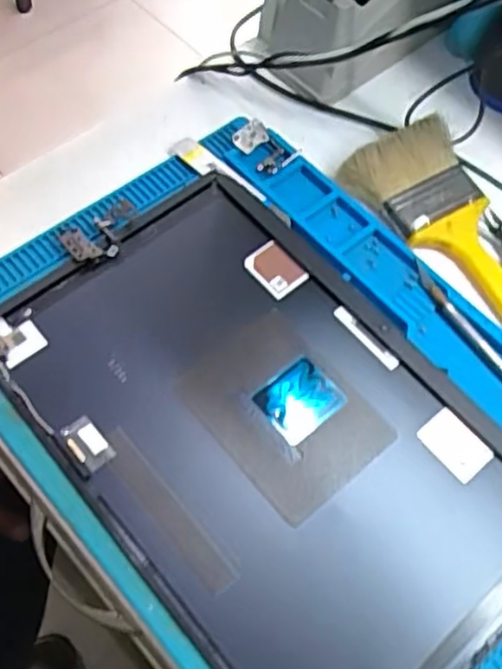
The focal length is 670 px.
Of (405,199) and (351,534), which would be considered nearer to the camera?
(351,534)

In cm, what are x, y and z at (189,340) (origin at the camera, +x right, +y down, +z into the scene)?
(-4.4, 0.5, 47.4)

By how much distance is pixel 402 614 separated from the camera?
0.40 m

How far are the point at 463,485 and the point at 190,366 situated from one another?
0.631 feet

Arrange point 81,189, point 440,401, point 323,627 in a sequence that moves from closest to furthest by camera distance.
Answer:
1. point 323,627
2. point 440,401
3. point 81,189

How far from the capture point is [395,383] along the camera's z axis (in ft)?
1.55

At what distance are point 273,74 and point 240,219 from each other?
0.16 meters

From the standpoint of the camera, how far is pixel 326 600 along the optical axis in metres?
0.40

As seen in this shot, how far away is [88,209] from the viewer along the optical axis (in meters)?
0.51

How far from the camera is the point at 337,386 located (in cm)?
46.4

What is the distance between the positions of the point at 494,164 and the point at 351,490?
34.1 cm

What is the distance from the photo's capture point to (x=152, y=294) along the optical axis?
19.18 inches

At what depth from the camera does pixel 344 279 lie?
512 mm

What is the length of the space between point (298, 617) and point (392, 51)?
487mm

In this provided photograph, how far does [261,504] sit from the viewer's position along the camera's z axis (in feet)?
1.39

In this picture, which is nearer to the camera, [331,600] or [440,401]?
[331,600]

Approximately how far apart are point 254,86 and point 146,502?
1.263 ft

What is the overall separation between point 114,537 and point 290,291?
8.42 inches

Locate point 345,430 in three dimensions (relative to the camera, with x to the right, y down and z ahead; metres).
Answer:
(0.061, 0.063, 0.451)

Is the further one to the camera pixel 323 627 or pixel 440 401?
pixel 440 401

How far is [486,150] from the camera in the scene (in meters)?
0.62

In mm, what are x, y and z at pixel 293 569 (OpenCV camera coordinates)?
(25, 142, 407)

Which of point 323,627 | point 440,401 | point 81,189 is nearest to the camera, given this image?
point 323,627
